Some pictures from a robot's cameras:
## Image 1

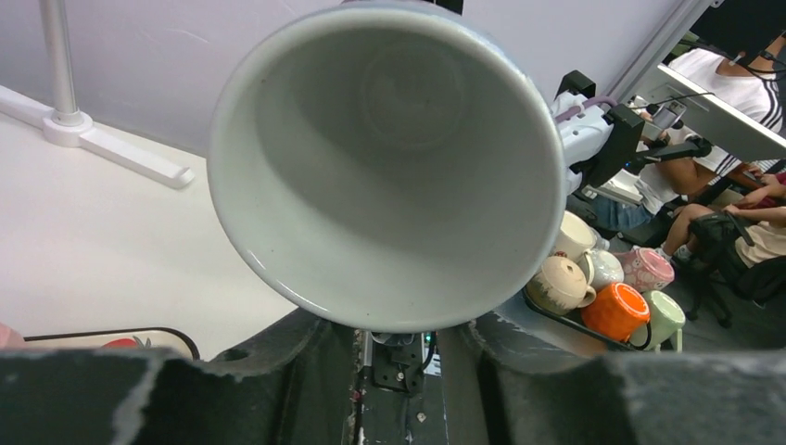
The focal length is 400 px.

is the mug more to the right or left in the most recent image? right
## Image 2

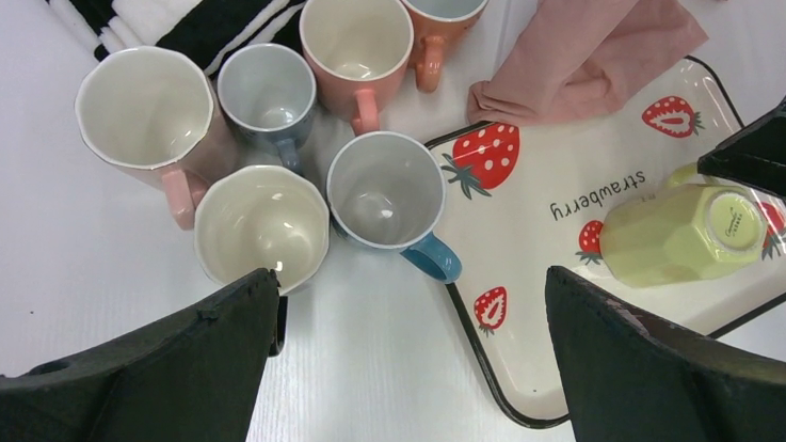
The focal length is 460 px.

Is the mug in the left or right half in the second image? right
